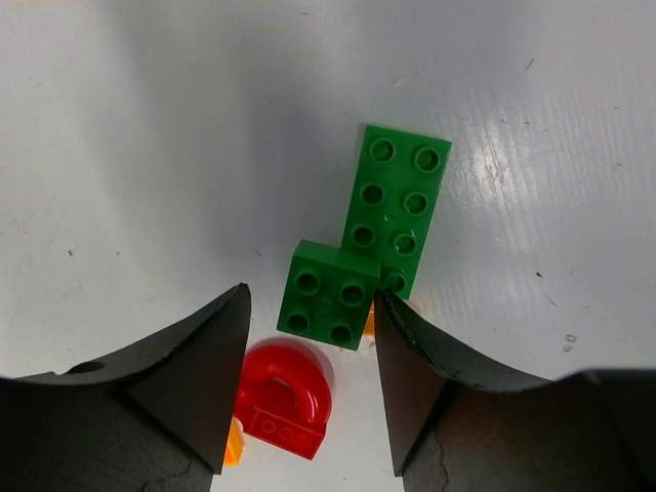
**Question:** Treating the picture as a map oriented with south at the top, which is further south: the green square brick located at x=330, y=292 or the longer green brick located at x=398, y=210? Answer in JSON.
**Answer:** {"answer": "the longer green brick"}

**Question:** Counting pixel rows from the top of the image, which of the longer green brick located at x=398, y=210 or the green square brick located at x=330, y=292 has the lower row index? Answer in JSON.
**Answer:** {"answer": "the longer green brick"}

